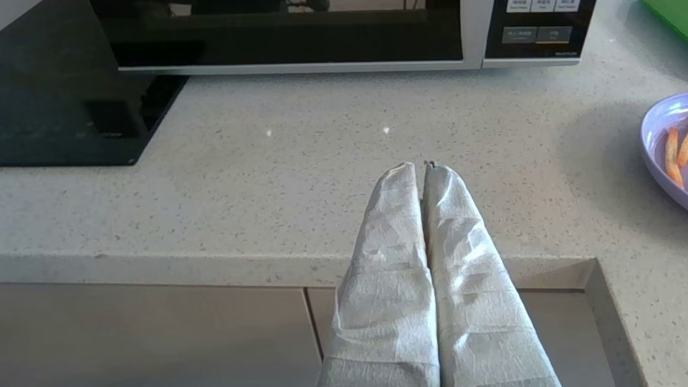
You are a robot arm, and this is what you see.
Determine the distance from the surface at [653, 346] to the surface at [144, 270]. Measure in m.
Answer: about 0.357 meters
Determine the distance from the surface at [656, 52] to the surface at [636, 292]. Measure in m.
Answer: about 0.313 meters
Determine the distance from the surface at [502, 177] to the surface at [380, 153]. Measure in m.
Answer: about 0.102 meters
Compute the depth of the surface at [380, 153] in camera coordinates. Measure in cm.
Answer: about 39.1 centimeters
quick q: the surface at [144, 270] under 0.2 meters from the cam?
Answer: no
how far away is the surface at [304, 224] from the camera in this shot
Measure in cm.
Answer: about 34.8 centimeters
